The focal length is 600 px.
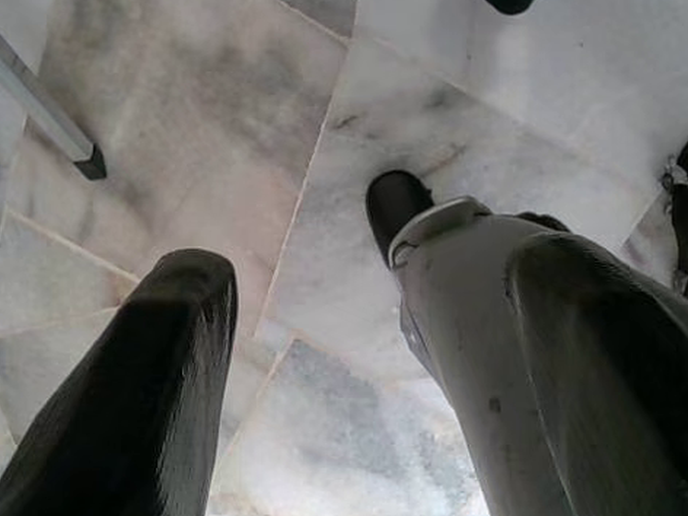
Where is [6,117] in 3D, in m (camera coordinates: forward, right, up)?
(0.629, -0.368, 0.153)

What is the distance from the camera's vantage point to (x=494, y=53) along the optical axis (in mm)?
592

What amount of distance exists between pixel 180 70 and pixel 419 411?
44.9 cm

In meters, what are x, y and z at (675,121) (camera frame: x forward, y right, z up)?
(0.599, 0.336, 0.138)

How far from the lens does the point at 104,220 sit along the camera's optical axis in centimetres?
64.5

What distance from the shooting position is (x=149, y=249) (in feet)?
2.13

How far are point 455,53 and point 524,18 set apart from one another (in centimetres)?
7.5

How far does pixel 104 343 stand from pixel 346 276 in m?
0.57

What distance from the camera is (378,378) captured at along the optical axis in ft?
2.16

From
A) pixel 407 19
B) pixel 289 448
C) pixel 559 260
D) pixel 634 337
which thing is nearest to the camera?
pixel 634 337

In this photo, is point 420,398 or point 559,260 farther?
point 420,398

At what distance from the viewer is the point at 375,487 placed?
0.68 metres

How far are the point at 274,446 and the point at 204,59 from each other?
0.43 m

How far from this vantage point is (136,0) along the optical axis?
0.60 metres

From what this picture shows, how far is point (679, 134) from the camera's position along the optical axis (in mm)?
601

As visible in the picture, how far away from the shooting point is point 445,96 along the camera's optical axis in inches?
23.69

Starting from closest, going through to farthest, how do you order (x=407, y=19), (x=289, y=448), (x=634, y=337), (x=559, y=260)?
(x=634, y=337) → (x=559, y=260) → (x=407, y=19) → (x=289, y=448)

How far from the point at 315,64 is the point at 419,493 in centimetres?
48.5

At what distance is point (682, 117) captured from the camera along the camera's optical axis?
1.961 ft

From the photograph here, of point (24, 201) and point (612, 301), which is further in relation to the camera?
point (24, 201)

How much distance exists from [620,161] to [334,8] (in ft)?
1.09

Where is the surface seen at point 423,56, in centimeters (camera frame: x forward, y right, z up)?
(59.5, 8.0, 20.5)

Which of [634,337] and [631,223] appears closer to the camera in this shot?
[634,337]
